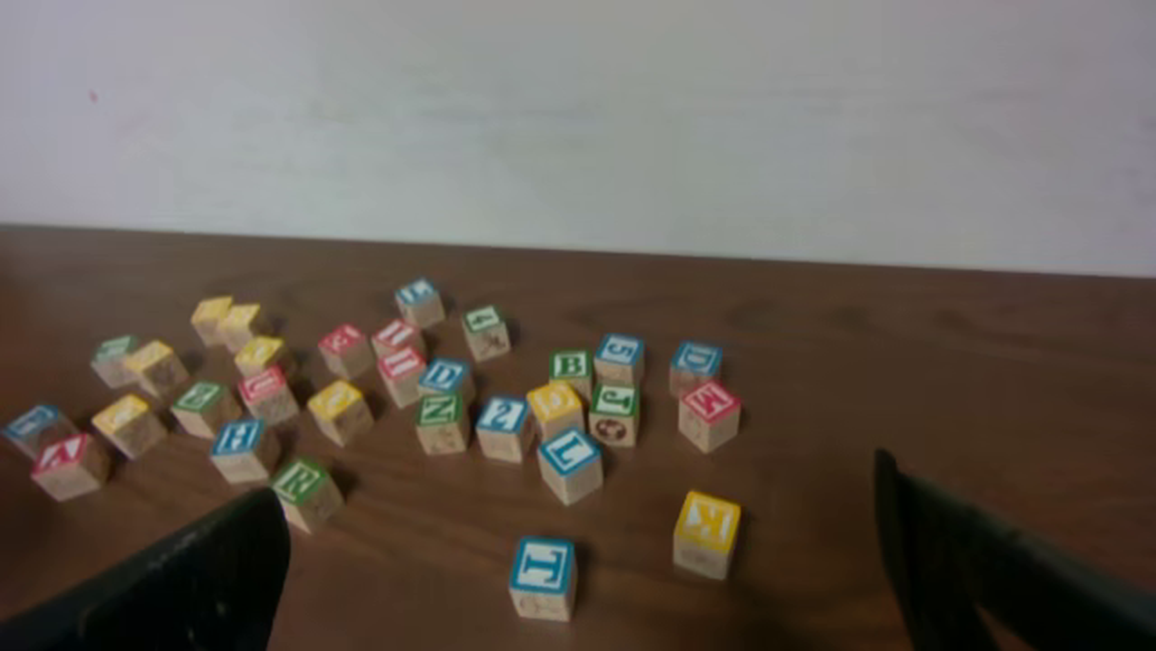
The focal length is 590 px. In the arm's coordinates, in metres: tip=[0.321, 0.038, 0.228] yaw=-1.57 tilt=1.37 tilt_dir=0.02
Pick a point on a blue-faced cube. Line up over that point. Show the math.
Blue-faced cube: at (568, 452)
Where the gripper would land: below the image
Error right in the image ≈ -0.024 m
Error up in the image ≈ 0.190 m
Image right, in the arm's axes = (cos(yaw), sin(yaw)) = (cos(-1.57), sin(-1.57)) = (0.001, -1.000)
Image up, in the arm's axes = (-sin(yaw), cos(yaw)) = (1.000, 0.001)
Move = error right × image right + error up × image up = -0.024 × (0.001, -1.000) + 0.190 × (1.000, 0.001) = (0.190, 0.024) m
New position = tip + move = (0.321, 0.038) + (0.190, 0.024) = (0.511, 0.062) m
Length of the move = √(0.190² + 0.024²) = 0.192 m
Lined up before moving (within 0.02 m)? 0.192 ≥ 0.02, so no
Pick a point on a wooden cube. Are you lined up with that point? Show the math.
Wooden cube: at (708, 518)
Where the gripper would land: below the image
Error right in the image ≈ 0.054 m
Error up in the image ≈ 0.139 m
Image right, in the arm's axes = (cos(yaw), sin(yaw)) = (cos(-1.57), sin(-1.57)) = (0.001, -1.000)
Image up, in the arm's axes = (-sin(yaw), cos(yaw)) = (1.000, 0.001)
Move = error right × image right + error up × image up = 0.054 × (0.001, -1.000) + 0.139 × (1.000, 0.001) = (0.139, -0.054) m
New position = tip + move = (0.321, 0.038) + (0.139, -0.054) = (0.460, -0.016) m
Length of the move = √(0.139² + (-0.054)²) = 0.149 m
Lined up (within 0.02 m)? 0.149 ≥ 0.02, so no
